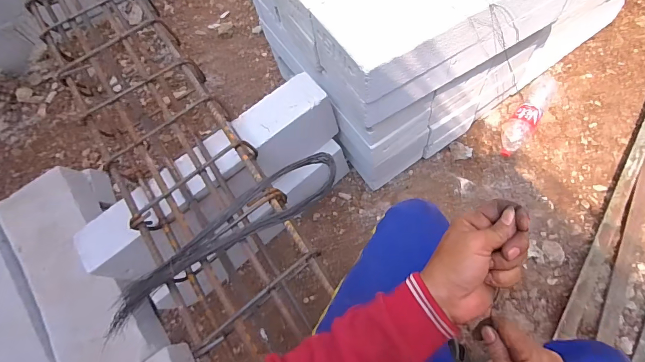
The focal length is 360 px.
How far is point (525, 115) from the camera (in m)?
1.194
